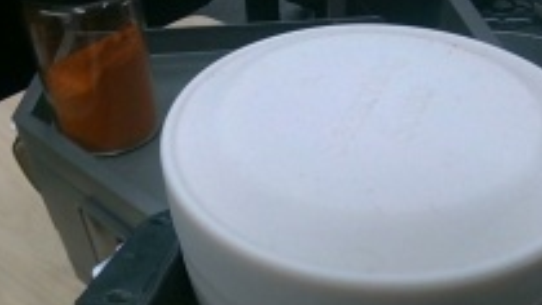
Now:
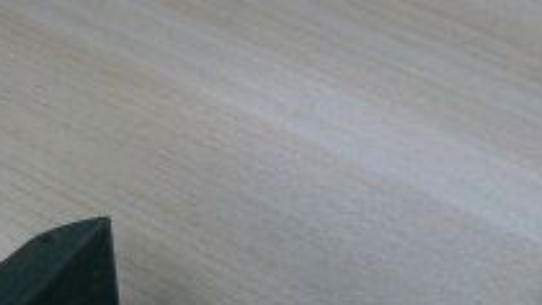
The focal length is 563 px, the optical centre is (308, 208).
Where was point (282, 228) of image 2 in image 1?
out of view
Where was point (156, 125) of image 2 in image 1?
out of view
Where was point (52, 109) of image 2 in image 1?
out of view
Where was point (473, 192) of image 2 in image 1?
out of view
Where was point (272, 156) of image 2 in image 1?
out of view
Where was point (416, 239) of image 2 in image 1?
out of view
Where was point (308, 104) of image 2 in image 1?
out of view
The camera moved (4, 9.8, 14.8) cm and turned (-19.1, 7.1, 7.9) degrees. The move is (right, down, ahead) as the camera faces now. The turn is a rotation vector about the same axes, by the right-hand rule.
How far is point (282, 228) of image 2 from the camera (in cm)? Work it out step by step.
Same point in image 1: out of view, so can't triangulate
Estimated depth ≈ 14.8 cm
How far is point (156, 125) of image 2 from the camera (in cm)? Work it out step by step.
Same point in image 1: out of view, so can't triangulate
Estimated depth ≈ 16.5 cm
